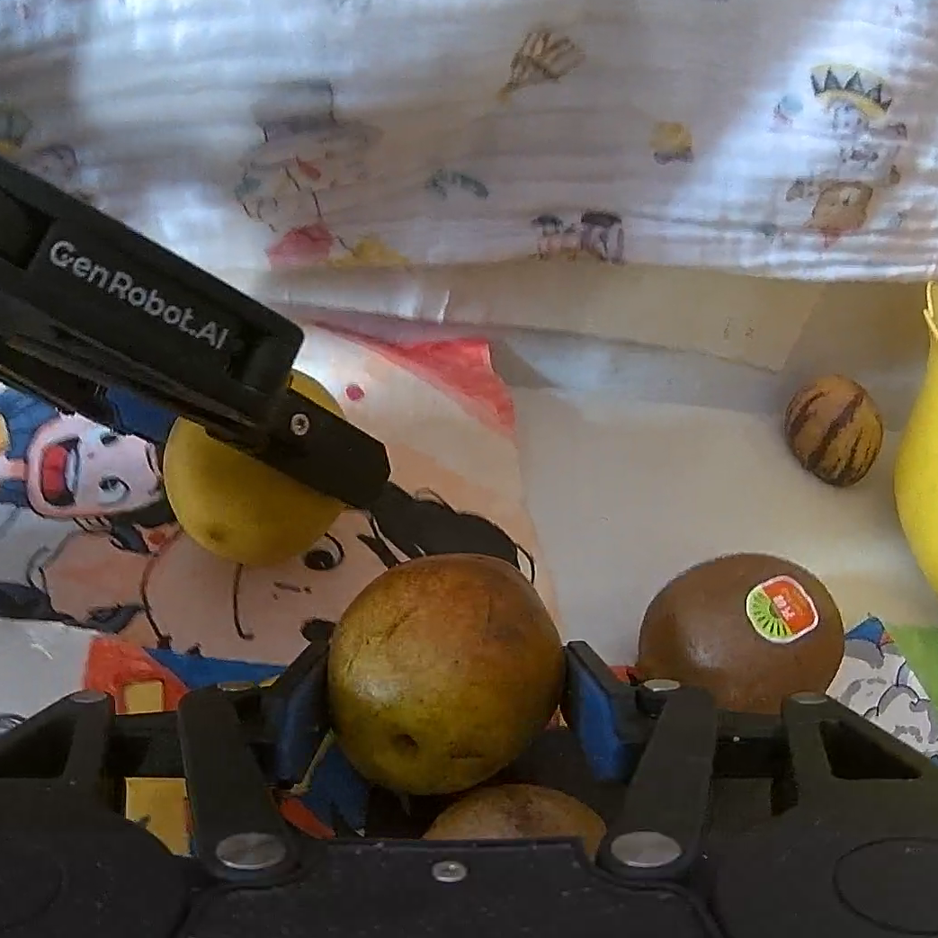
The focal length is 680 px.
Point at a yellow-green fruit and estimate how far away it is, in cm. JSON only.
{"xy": [234, 505], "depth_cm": 17.0}
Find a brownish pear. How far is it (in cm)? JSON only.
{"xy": [504, 810], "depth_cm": 11.3}
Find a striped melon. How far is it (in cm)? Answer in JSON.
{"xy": [834, 421], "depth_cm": 27.4}
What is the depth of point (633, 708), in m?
0.10
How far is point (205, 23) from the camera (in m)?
0.14
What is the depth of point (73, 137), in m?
0.16
